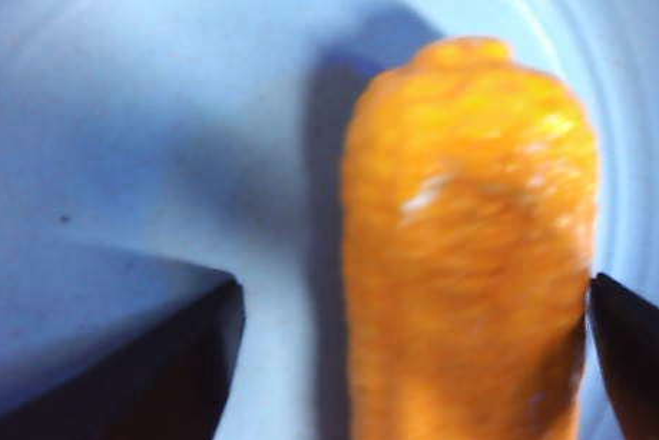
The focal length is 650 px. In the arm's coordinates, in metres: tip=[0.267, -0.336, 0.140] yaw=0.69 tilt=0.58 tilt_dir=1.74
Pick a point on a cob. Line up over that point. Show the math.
Cob: pixel (469, 252)
Spot straight below the gripper: (424, 294)
Offset right in the picture ~ 0.001 m
Offset up in the picture ~ 0.008 m
Picture right, in the arm's axes = (cos(yaw), sin(yaw)) = (cos(0.69), sin(0.69)) = (0.771, 0.637)
Picture up, in the arm's axes = (-sin(yaw), cos(yaw)) = (-0.637, 0.771)
Move = offset right * picture right + offset up * picture up = 0.001 * (0.771, 0.637) + 0.008 * (-0.637, 0.771) = (-0.004, 0.007) m
Target = tip + move = (0.267, -0.336) + (-0.004, 0.007) = (0.263, -0.329) m
Length of the move = sqrt((-0.004)**2 + 0.007**2) = 0.008 m
Lined up already (within 0.02 m)? 0.008 < 0.02, so yes
